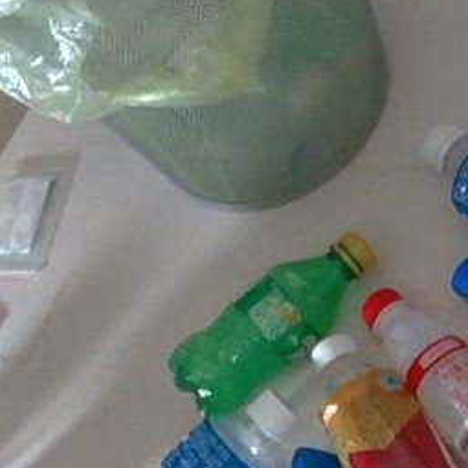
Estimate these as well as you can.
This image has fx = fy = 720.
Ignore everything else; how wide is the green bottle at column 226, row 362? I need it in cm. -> 5.7 cm
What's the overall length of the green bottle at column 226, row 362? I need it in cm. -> 15.6 cm
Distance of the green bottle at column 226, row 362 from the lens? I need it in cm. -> 48.9 cm
